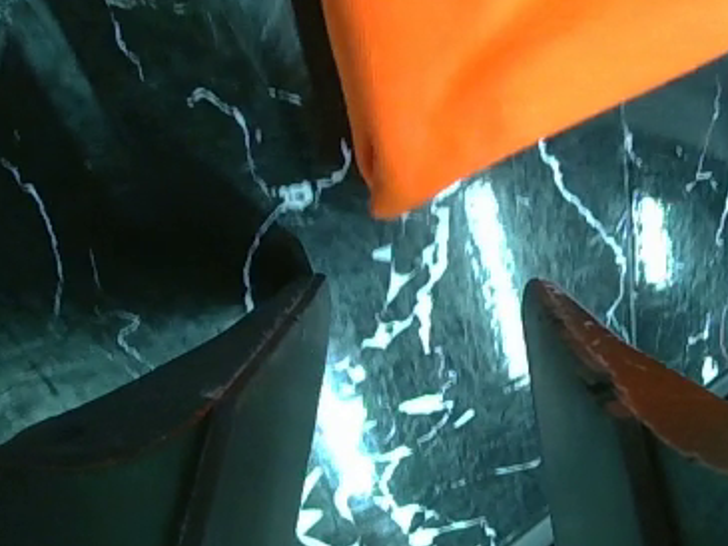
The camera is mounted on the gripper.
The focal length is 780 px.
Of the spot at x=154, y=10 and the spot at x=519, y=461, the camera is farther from the spot at x=519, y=461.
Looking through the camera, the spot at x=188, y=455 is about 3 in away.
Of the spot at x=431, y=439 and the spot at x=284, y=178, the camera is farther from the spot at x=431, y=439.
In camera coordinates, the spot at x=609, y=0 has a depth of 5 in.
